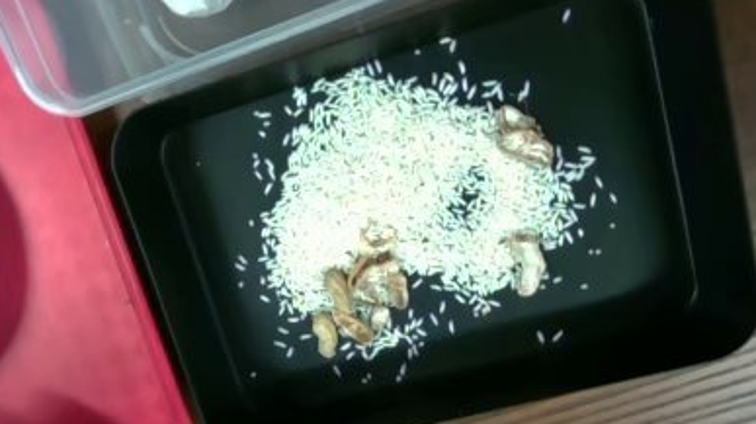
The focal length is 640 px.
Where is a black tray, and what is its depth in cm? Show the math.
Position in the image: (622, 65)
Edge pixels: (147, 283), (732, 136)
Size in pixels = sqrt((732 - 147)**2 + (283 - 136)**2) = 603 px
Physical size ~ 27.8 cm
Distance from the camera = focal length * physical size / size in pixels = 640 * 27.8 / 603 = 29.5 cm
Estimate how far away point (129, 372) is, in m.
0.366
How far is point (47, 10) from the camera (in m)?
0.259
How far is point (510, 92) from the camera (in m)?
0.307
